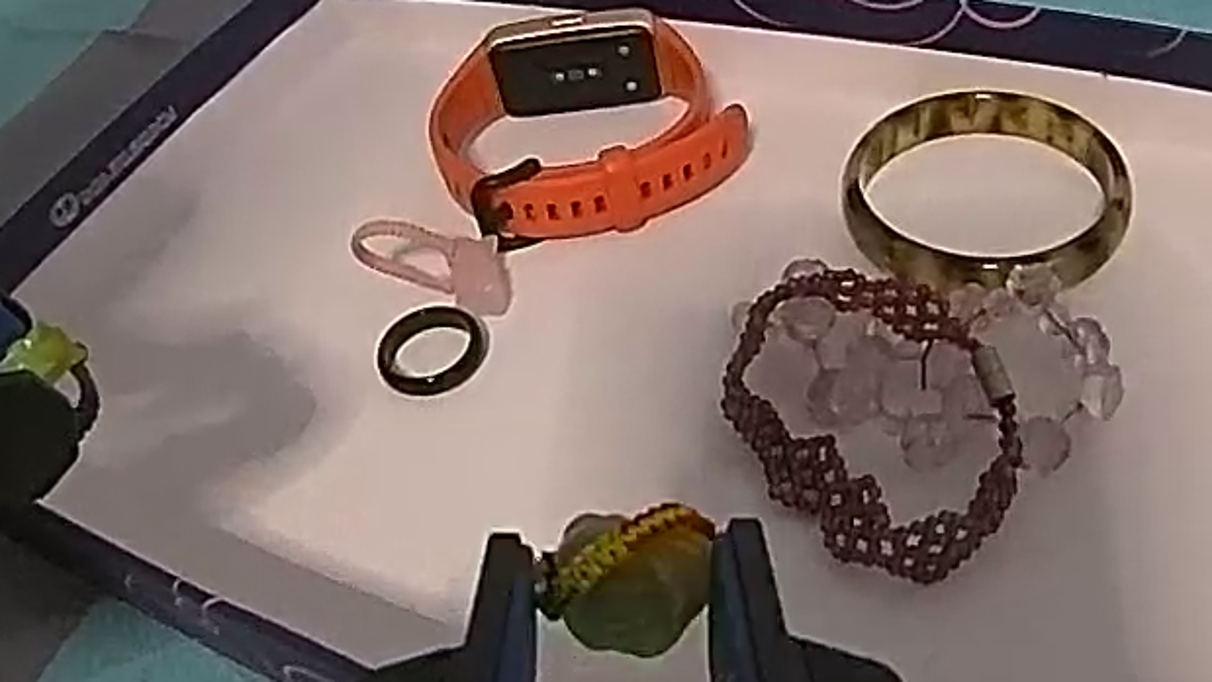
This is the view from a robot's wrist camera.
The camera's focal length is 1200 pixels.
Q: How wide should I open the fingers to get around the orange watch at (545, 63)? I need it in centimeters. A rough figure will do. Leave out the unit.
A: 7
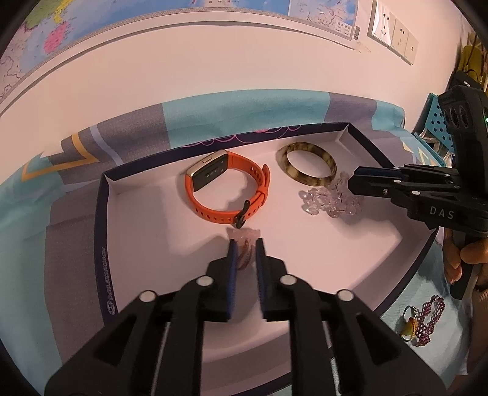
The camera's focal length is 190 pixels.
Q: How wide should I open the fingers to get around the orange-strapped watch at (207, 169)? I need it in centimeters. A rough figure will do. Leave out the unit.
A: 7
